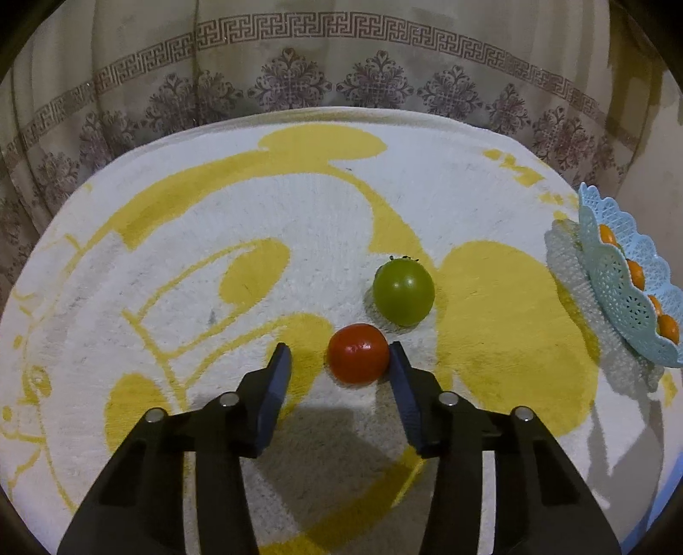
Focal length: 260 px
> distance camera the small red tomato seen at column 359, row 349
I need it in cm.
10.9
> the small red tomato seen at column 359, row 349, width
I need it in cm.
2.7
